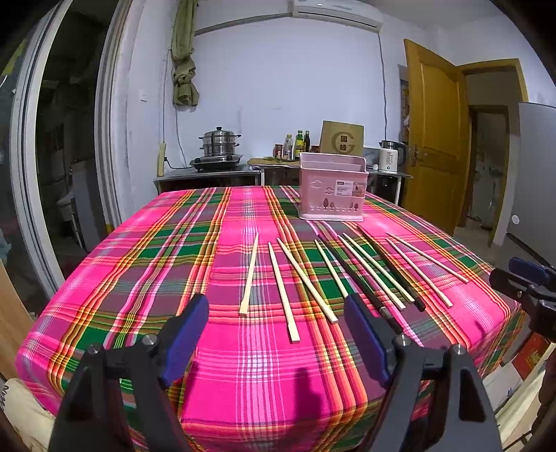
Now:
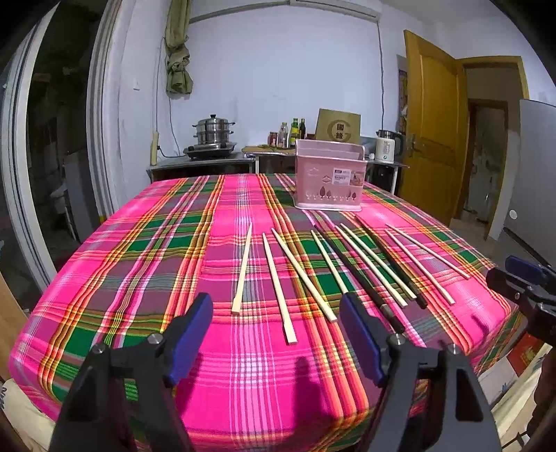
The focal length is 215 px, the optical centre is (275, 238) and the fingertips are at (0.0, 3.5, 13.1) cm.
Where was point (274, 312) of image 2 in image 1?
[279, 314]
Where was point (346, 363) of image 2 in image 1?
[346, 360]
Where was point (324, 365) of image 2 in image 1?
[325, 361]
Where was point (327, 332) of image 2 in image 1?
[328, 332]
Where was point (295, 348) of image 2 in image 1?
[299, 347]
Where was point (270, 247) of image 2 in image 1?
[275, 255]
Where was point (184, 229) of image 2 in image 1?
[193, 239]
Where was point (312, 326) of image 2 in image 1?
[314, 326]
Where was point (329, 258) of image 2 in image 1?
[331, 266]
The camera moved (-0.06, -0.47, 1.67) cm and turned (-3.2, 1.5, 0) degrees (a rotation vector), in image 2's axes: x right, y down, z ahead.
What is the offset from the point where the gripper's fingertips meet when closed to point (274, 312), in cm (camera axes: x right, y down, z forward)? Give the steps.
Match in image 1: (279, 314)
Lens distortion: small
Corrected for the turn = (279, 314) rotated by (3.2, -1.5, 0) degrees = (273, 301)
Shift in y = 301 - 312 = -11 px
Pixels from centre = 301 - 238 = 63 px
Depth = (focal length × move down - pixels from centre × move ahead) / shift = (215 × (-0.47) - 63 × 1.67) / (-11) = (-101.05 - 105.21) / (-11) = -206.26 / (-11) = 18.8 cm
Right of the camera ≈ -0.1 cm
Down from the camera ≈ 6.7 cm
From the fingertips = (right, down, depth) - fingertips = (-0.1, 6.7, 18.8) - (0.0, 3.5, 13.1) = (-0.1, 3.2, 5.7) cm
Between the fingers? no
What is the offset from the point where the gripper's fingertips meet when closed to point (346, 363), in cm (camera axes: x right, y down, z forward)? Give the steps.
Match in image 1: (346, 360)
Lens distortion: noticeable, but triangulation still works here
Corrected for the turn = (346, 360) rotated by (3.2, -1.5, 0) degrees = (338, 344)
Shift in y = 344 - 363 = -19 px
Pixels from centre = 344 - 238 = 106 px
Depth = (focal length × move down - pixels from centre × move ahead) / shift = (215 × (-0.47) - 106 × 1.67) / (-19) = (-101.05 - 177.02) / (-19) = -278.07 / (-19) = 14.6 cm
Right of the camera ≈ 5.8 cm
Down from the camera ≈ 10.1 cm
From the fingertips = (right, down, depth) - fingertips = (5.8, 10.1, 14.6) - (0.0, 3.5, 13.1) = (5.8, 6.6, 1.5) cm
Between the fingers? no
